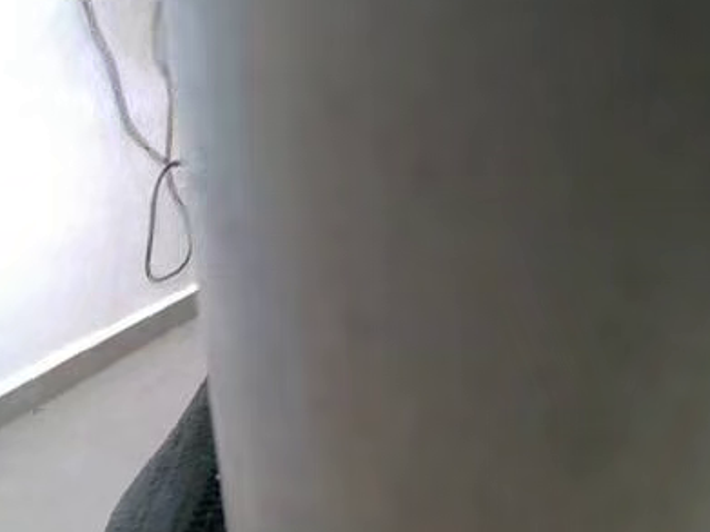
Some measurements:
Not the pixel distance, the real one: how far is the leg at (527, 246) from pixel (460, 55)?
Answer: approximately 1.4 centimetres
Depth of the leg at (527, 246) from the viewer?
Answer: approximately 5.2 centimetres
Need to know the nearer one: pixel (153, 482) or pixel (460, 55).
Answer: pixel (460, 55)
